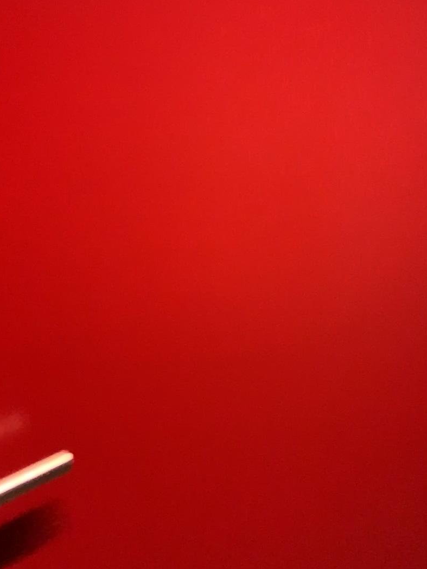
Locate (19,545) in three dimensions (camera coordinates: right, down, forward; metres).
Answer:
(-0.18, 0.25, 0.82)

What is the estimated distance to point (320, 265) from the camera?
3.23 ft

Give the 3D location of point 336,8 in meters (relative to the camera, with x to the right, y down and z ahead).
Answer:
(0.13, -0.30, 0.92)

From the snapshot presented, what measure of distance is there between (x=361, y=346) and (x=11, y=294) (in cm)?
46

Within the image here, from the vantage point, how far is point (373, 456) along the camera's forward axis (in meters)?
1.10

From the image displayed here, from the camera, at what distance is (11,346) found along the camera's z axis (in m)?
0.78

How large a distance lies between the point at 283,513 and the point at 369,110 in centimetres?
48

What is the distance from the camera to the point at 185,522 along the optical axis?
3.09 ft

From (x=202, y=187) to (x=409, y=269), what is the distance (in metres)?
0.34

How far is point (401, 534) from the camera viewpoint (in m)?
1.17

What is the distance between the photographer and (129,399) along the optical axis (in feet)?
2.85

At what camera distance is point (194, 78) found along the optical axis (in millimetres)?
837

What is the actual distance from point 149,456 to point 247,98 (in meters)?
0.38

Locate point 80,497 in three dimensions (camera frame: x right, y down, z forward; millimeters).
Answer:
(-131, 210, 855)

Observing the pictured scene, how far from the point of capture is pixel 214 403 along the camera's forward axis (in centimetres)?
93

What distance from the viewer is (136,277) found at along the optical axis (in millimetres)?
845
